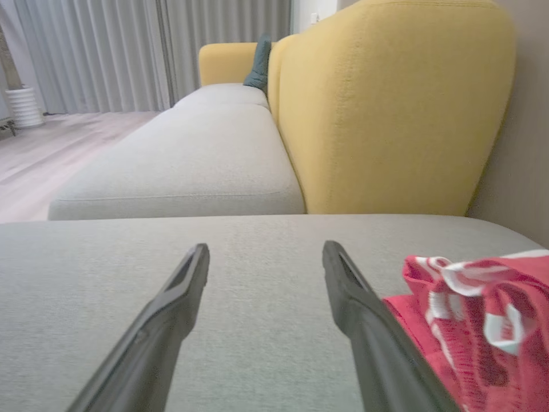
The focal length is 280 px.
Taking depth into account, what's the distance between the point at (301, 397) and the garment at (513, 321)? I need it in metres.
0.130 metres.
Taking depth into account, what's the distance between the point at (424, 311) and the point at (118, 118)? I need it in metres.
3.565 metres.
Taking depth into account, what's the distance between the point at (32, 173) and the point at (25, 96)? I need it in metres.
1.649 metres.
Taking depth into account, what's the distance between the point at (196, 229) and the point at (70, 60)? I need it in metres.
4.016 metres.
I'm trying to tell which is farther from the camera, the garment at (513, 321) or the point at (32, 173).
The point at (32, 173).
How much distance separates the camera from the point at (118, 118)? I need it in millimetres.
3091 millimetres.
